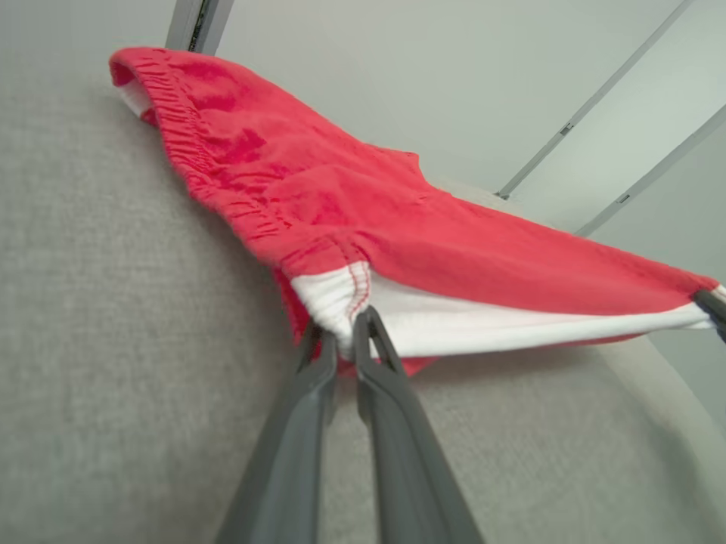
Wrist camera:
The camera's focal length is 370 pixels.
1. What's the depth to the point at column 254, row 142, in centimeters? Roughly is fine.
About 18 cm.
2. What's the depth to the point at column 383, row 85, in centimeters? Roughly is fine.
About 73 cm.
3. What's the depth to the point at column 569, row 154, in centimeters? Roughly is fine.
About 122 cm.
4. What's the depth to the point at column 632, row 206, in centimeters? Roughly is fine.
About 114 cm.
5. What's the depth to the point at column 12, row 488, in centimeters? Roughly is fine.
About 7 cm.
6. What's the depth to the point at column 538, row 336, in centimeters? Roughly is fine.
About 17 cm.
